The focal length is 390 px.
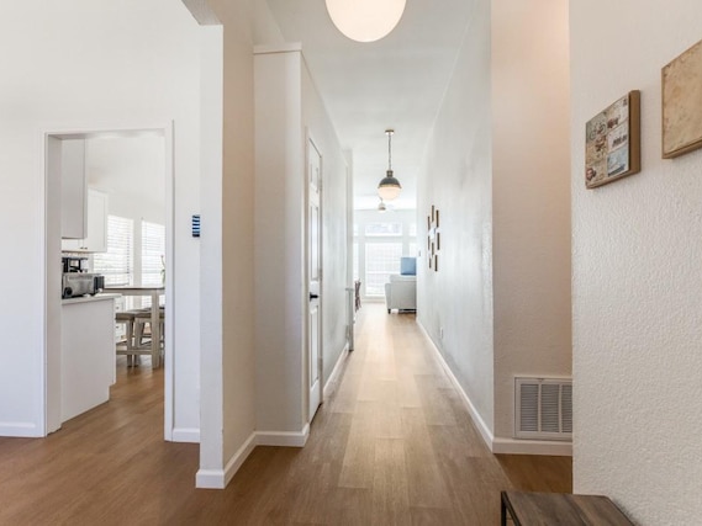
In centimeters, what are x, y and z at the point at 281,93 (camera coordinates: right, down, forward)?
(-45, -111, 251)

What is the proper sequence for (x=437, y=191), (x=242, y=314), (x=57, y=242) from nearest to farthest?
1. (x=242, y=314)
2. (x=57, y=242)
3. (x=437, y=191)

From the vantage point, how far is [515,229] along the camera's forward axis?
238 centimetres

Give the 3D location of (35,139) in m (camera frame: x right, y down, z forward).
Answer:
(-2.22, -0.87, 2.68)

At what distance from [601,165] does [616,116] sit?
0.15 meters

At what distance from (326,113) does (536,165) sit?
215cm

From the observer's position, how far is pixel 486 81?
2516mm

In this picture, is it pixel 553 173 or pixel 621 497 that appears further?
pixel 553 173

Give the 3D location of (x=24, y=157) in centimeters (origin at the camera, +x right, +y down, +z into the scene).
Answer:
(-230, -75, 268)

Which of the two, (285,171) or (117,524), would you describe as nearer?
(117,524)

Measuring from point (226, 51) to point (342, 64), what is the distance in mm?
1760

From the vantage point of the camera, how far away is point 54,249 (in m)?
2.75

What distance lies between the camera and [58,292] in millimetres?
2763

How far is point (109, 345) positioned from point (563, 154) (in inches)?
152

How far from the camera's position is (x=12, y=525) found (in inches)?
66.9

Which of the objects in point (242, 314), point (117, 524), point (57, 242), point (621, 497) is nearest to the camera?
point (621, 497)

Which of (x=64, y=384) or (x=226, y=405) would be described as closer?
(x=226, y=405)

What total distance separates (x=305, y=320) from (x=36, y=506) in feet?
5.35

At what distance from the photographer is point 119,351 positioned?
14.7 feet

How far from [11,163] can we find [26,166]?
0.11m

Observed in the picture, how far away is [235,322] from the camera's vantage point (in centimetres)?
220

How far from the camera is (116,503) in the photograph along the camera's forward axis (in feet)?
6.13

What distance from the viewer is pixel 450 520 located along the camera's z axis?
5.72 ft
